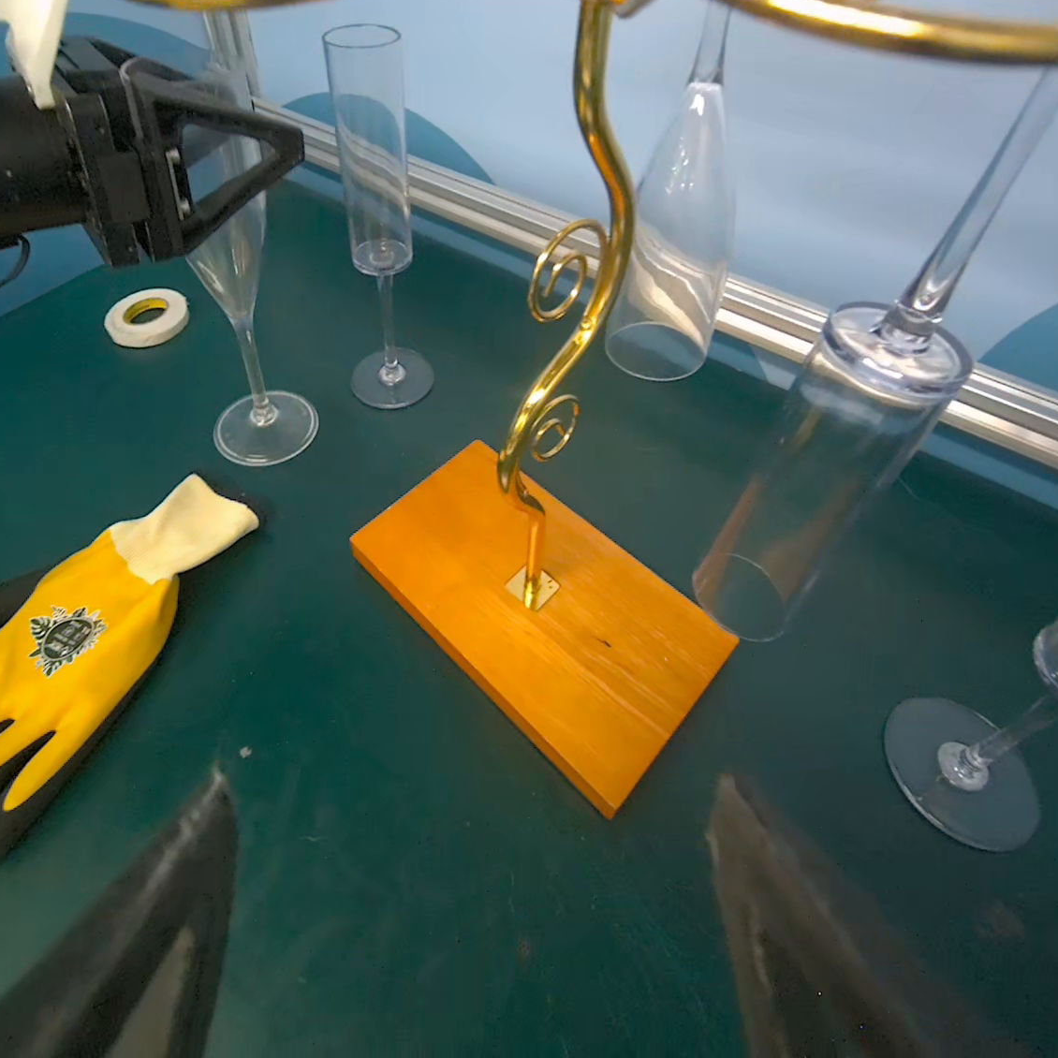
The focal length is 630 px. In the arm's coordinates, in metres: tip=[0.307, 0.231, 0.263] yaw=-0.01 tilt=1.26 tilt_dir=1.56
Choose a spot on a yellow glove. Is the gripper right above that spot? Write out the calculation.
Yellow glove: pixel (39, 689)
Where the gripper would land: (460, 1029)
Offset right in the picture ≈ -0.229 m
Offset up in the picture ≈ 0.128 m
Picture right, in the arm's axes = (cos(yaw), sin(yaw)) = (cos(-0.01), sin(-0.01)) = (1.000, -0.010)
Picture up, in the arm's axes = (-sin(yaw), cos(yaw)) = (0.010, 1.000)
Move = offset right × picture right + offset up × picture up = -0.229 × (1.000, -0.010) + 0.128 × (0.010, 1.000) = (-0.228, 0.130) m
New position = tip + move = (0.307, 0.231) + (-0.228, 0.130) = (0.079, 0.361) m
Length of the move = √((-0.228)² + 0.130²) = 0.262 m
Lined up (within 0.02 m)? 0.262 ≥ 0.02, so no
